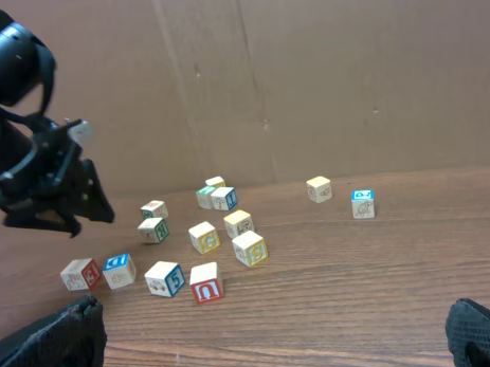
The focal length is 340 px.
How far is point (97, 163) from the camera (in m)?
0.729
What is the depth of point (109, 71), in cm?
62.8
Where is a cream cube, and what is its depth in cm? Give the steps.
Location: (205, 239)
Opposite edges: (198, 224), (211, 250)
Size in pixels = √((211 - 198)² + (250 - 224)²) = 29 px
Physical size ≈ 4.0 cm
Depth = focal length × physical size / size in pixels = 340 × 4.0 / 29 = 46.9 cm
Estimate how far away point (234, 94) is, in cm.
60.3
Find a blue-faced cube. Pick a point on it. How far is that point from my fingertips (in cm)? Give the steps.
Where the fingertips would meet: pixel (282, 315), depth ≈ 9.5 cm
Blue-faced cube: pixel (363, 195), depth ≈ 48.2 cm
Forward = object depth - fingertip depth = 48.2 - 9.5 = 38.7 cm
Right of the fingertips ≈ 11.2 cm
Down from the fingertips ≈ -2.6 cm
Total distance = √(forward² + right² + down²) = √(38.7² + 11.2² + (-2.6)²) = 40.4 cm
